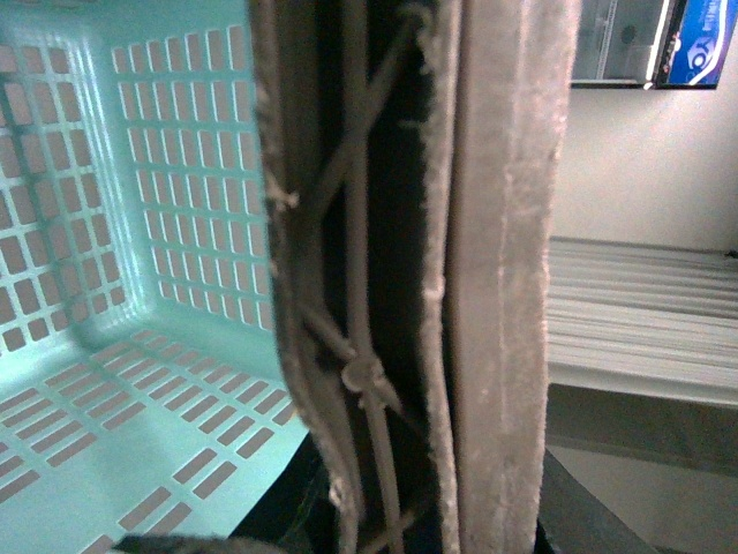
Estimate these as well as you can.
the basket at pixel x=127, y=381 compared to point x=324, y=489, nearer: Point x=324, y=489
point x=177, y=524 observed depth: 0.218 m
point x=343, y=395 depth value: 0.076 m
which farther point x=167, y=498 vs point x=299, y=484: Point x=167, y=498
